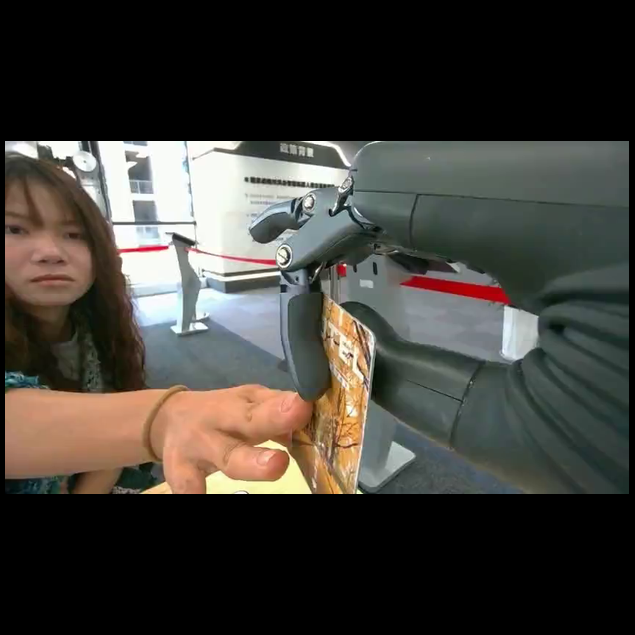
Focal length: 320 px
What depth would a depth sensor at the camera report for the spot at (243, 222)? Roughly 5.97 m
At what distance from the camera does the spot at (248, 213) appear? Roughly 5.99 m
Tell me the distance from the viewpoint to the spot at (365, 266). Roughly 1.23 m
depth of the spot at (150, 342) Roughly 3.64 m
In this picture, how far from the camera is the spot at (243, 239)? Roughly 6.05 m
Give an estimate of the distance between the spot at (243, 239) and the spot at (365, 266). Roughly 5.23 m
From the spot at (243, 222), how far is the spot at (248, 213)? Roughly 0.20 m
